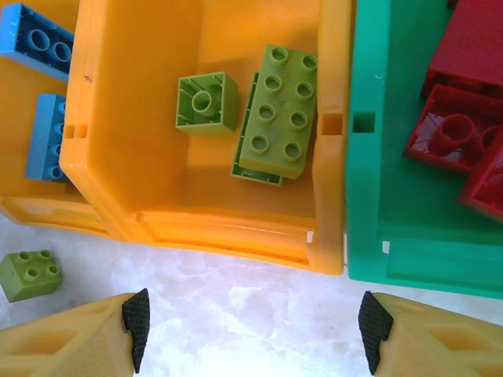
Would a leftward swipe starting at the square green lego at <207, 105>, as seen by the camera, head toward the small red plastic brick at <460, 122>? no
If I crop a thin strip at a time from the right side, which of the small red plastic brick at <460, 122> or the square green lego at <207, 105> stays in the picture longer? the square green lego
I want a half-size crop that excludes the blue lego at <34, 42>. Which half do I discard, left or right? left
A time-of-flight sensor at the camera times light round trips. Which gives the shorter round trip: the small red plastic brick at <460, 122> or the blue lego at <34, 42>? the small red plastic brick
